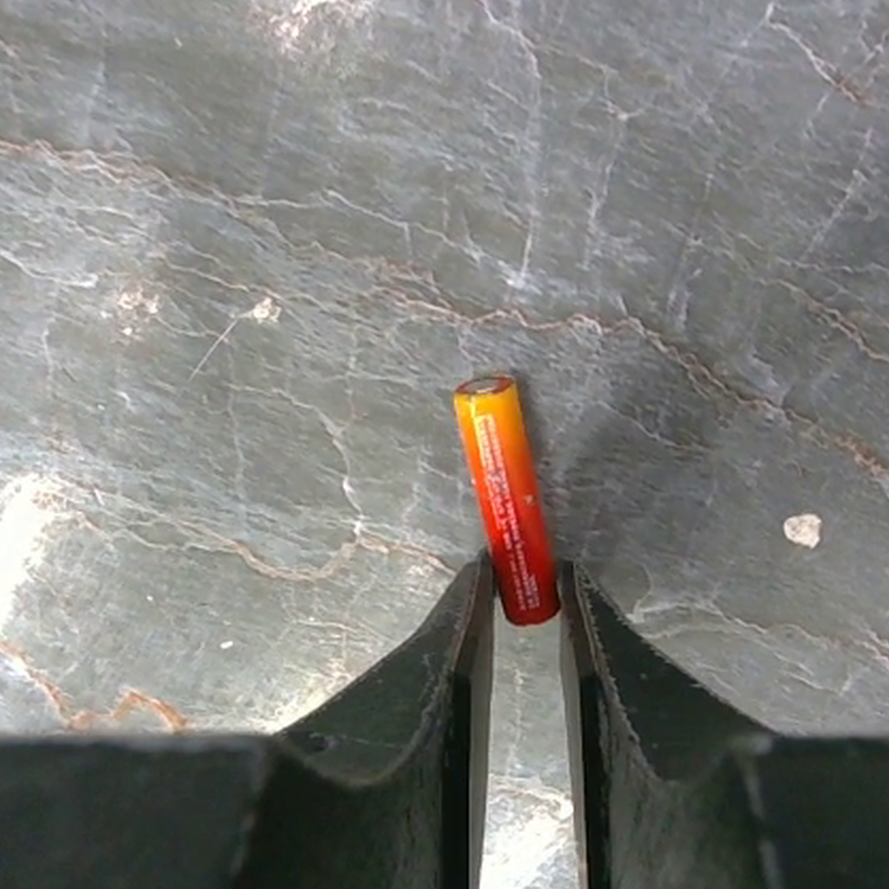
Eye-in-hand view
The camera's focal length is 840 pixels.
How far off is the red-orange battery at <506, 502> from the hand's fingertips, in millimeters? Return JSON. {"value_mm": 19}
